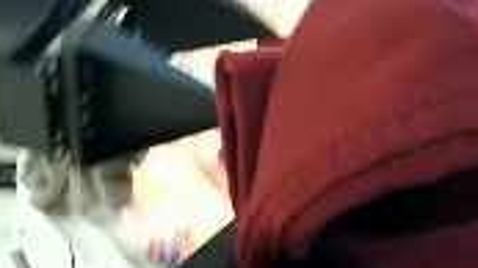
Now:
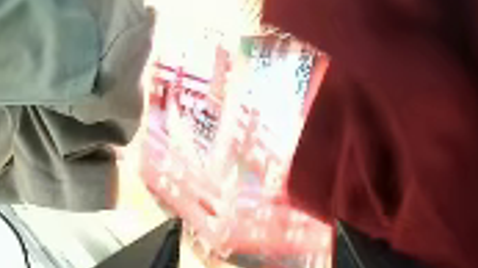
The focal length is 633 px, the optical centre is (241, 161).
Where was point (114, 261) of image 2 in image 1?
on the gripper
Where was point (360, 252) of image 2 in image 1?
on the gripper
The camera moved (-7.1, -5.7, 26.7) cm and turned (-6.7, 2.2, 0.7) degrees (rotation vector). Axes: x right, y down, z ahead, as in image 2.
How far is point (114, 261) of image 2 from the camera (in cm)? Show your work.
Same point in image 1: it moves with the camera, so can't triangulate
Depth by eye ~ 13.6 cm
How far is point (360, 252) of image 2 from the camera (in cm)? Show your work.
Same point in image 1: it moves with the camera, so can't triangulate
Depth by eye ~ 14.1 cm
